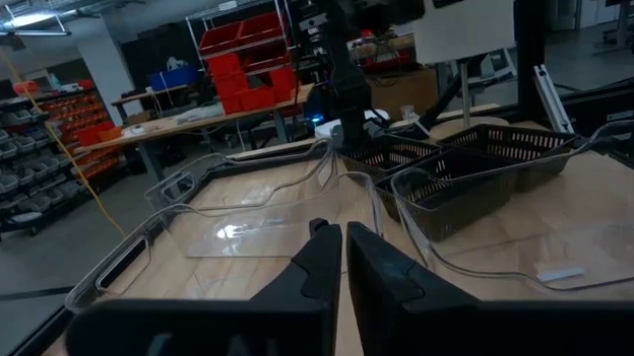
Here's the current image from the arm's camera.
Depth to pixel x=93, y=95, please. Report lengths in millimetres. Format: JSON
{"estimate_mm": 4007}
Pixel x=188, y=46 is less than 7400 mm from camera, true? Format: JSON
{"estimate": true}
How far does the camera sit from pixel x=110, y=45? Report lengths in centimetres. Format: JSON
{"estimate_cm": 436.9}
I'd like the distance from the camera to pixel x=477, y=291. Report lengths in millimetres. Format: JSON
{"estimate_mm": 307}
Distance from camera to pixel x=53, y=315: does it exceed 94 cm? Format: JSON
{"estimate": false}
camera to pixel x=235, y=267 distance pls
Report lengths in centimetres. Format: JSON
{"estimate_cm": 43.8}
